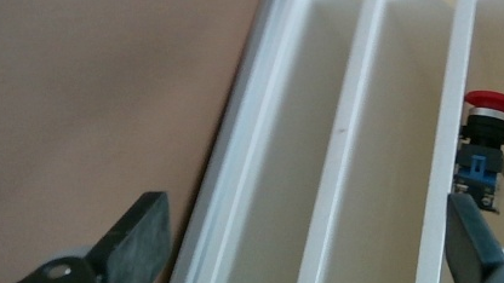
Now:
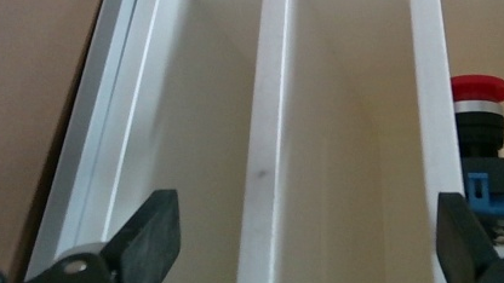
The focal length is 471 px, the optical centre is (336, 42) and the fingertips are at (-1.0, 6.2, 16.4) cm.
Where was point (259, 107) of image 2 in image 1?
[346, 91]
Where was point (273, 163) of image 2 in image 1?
[349, 126]
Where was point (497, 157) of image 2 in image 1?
[498, 149]
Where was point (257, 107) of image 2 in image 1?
[344, 91]
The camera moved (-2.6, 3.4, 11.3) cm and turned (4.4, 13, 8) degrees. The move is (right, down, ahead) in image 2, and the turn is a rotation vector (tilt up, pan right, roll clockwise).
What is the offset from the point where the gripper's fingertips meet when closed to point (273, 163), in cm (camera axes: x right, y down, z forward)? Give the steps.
Match in image 1: (349, 126)
Lens distortion: small, but the point shifts too little to triangulate reliably
Estimated depth ≈ 17.0 cm
Right of the camera = (x - centre x) * depth / focal length = (273 - 336) * 17.0 / 471 = -2.3 cm
Down from the camera = (y - centre y) * depth / focal length = (163 - 42) * 17.0 / 471 = 4.4 cm
From the fingertips = (right, down, depth) - fingertips = (-2.3, 4.4, 17.0) - (-1.0, 6.2, 16.4) = (-1.3, -1.8, 0.6) cm
Would the fingertips close on that exact spot? maybe
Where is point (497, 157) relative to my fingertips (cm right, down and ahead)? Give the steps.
Match in image 1: (498, 149)
Lens distortion: small
Without the rotation = (498, 149) rotated by (-4.4, -13, -8) degrees = (403, 165)
Parallax in x = 403 - 497 = -94 px
Pixels from centre = 403 - 336 = 67 px
Depth = (focal length * move right - pixels from centre * move ahead) / parallax = (471 * (-2.6) - 67 * 11.3) / (-94) = (-1224.6 - 757.1) / (-94) = -1981.7 / (-94) = 21.1 cm
Right of the camera = (x - centre x) * depth / focal length = (497 - 336) * 21.1 / 471 = 7.2 cm
Down from the camera = (y - centre y) * depth / focal length = (157 - 42) * 21.1 / 471 = 5.2 cm
From the fingertips = (right, down, depth) - fingertips = (7.2, 5.2, 21.1) - (-1.0, 6.2, 16.4) = (8.2, -1.0, 4.7) cm
Would the fingertips close on that exact spot? no
